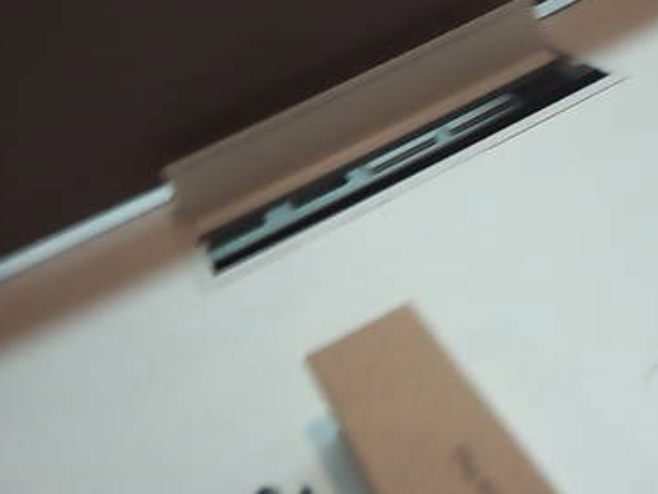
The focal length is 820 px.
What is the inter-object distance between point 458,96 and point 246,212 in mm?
219

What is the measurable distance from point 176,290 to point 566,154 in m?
0.315

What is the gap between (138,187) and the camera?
0.715m

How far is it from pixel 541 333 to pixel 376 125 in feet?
0.987

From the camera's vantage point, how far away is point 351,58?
0.723 metres

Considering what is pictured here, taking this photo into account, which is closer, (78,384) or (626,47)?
(78,384)

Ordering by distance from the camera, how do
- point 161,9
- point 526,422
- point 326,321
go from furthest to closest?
point 161,9, point 326,321, point 526,422

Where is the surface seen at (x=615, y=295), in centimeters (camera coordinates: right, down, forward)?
(17.3, 2.9, 49.1)

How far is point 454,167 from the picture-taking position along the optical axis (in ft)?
2.122

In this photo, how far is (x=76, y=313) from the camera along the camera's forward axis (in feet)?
2.138

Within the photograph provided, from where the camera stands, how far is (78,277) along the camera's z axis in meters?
0.691

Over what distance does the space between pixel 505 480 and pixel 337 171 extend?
0.396 metres

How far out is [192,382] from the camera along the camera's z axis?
550 mm

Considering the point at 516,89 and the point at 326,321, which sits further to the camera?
the point at 516,89

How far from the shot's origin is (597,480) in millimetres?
405

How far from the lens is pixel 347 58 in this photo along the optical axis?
722 mm

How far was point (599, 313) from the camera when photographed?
0.485 meters

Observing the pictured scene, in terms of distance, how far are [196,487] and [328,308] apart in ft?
0.479

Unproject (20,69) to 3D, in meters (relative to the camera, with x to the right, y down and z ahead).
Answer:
(-0.231, -0.133, 0.621)

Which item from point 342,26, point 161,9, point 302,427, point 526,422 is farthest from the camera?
point 342,26

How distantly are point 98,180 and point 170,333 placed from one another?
0.575 ft

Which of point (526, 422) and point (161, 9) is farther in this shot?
point (161, 9)

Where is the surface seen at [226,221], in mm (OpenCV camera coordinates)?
(-85, -21, 689)
